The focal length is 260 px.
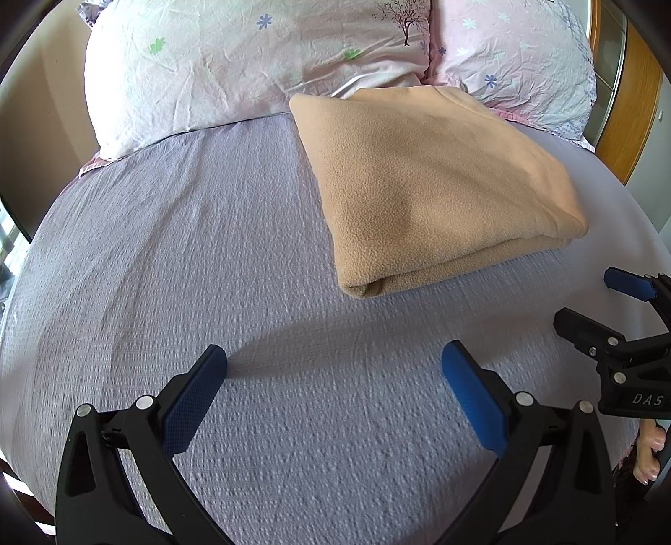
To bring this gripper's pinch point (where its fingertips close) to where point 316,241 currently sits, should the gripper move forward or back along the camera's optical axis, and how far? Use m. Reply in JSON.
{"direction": "forward", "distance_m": 0.029}

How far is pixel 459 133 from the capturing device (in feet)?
0.543

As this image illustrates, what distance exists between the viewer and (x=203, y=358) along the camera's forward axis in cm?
9.6

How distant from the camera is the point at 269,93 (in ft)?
0.804

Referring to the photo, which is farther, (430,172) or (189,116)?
(189,116)

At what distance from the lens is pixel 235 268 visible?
148 mm

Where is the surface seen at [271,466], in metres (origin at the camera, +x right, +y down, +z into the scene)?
(-0.027, 0.083, 0.088)

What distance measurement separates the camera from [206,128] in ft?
0.854

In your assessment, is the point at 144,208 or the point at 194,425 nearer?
the point at 194,425

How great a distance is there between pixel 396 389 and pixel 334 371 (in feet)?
0.098

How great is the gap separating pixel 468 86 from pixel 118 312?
0.511m

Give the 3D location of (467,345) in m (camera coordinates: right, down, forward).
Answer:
(0.069, 0.037, 0.119)

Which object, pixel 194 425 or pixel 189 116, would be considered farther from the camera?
pixel 189 116

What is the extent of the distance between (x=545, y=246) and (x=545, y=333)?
0.067 metres

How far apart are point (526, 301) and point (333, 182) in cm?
13.9

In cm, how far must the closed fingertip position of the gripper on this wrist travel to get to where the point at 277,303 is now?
3.6

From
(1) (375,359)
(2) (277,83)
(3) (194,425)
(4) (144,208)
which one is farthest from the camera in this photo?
(2) (277,83)

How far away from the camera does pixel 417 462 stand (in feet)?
0.287

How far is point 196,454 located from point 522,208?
220 millimetres

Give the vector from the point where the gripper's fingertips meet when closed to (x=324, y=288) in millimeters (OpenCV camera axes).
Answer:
(-5, -27, 10)

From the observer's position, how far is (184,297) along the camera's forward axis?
0.447 feet

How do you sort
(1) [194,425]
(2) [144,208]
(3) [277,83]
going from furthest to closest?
(3) [277,83] > (2) [144,208] > (1) [194,425]

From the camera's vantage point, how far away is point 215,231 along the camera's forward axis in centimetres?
16.6

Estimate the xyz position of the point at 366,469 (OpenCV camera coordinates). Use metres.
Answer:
(0.014, 0.083, 0.087)

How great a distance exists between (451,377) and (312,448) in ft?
0.222

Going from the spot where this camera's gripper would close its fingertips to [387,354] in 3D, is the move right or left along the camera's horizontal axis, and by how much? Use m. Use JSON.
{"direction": "right", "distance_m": 0.025}

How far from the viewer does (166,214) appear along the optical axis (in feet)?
0.586
